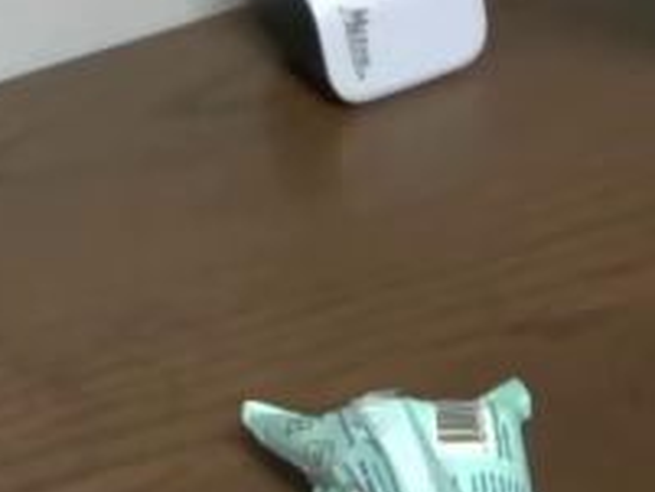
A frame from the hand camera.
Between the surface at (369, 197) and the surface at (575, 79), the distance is 0.13 m.
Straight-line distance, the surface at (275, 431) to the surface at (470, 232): 0.13 m.
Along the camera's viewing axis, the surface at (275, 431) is 0.32 m out.
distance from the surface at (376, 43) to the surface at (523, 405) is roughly 0.22 m
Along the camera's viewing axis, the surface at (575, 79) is 0.51 m out.
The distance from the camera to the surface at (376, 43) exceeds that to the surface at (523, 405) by 0.17 m.
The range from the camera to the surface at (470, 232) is 0.42 m.
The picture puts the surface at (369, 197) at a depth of 0.44 m.
